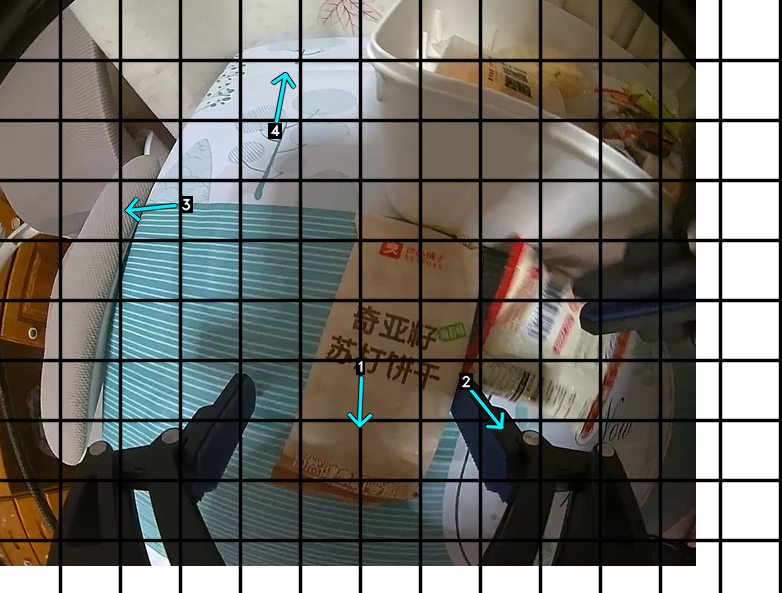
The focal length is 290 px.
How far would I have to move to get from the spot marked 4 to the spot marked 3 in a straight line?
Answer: 0.148 metres
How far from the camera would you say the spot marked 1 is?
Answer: 0.100 metres
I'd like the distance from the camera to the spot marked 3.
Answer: 0.140 metres
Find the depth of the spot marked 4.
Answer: 0.171 metres
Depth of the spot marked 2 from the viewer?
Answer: 0.071 metres
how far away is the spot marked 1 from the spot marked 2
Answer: 0.053 metres
